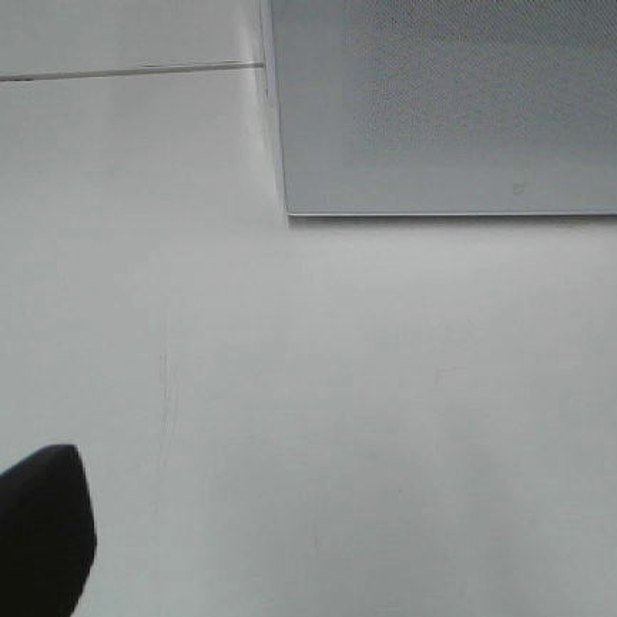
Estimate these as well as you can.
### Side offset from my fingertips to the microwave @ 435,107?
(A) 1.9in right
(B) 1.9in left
A

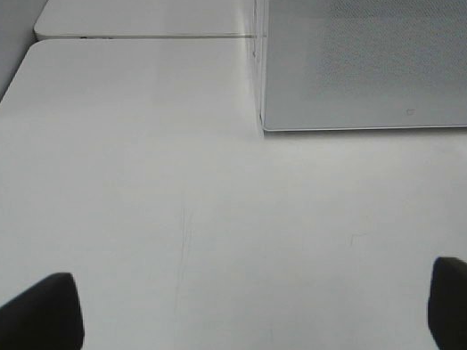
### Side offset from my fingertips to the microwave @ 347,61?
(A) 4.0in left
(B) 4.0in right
B

